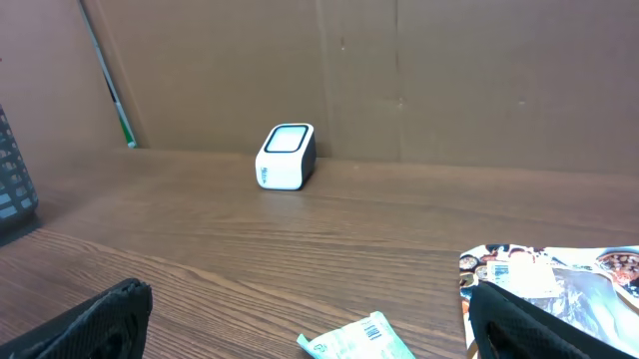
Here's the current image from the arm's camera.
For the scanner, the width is 0.113 m.
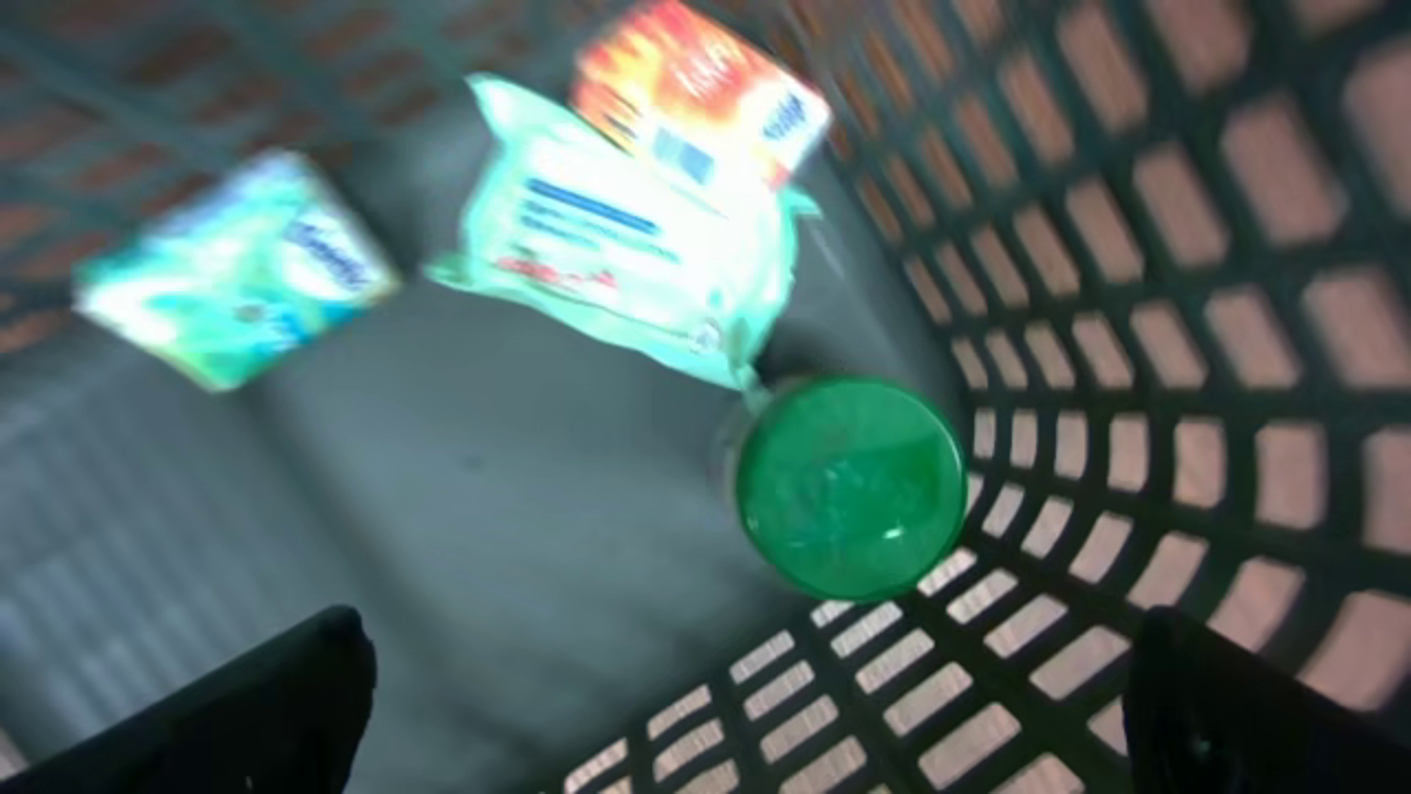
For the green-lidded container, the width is 0.065 m.
